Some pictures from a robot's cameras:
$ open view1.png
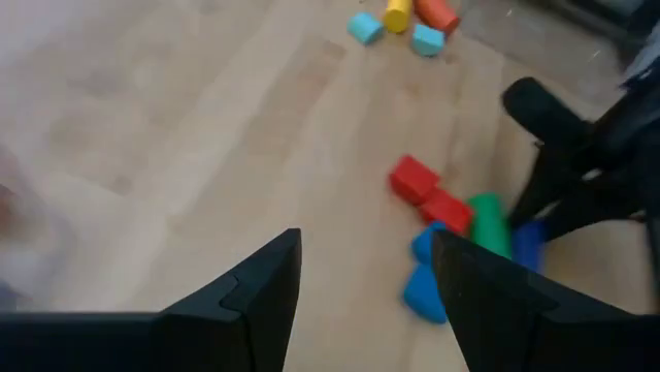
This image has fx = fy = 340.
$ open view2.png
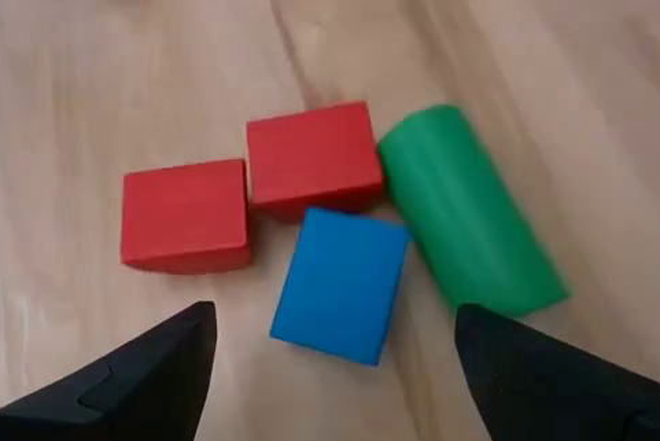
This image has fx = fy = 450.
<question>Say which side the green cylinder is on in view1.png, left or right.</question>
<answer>right</answer>
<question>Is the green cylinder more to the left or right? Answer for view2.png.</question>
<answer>right</answer>
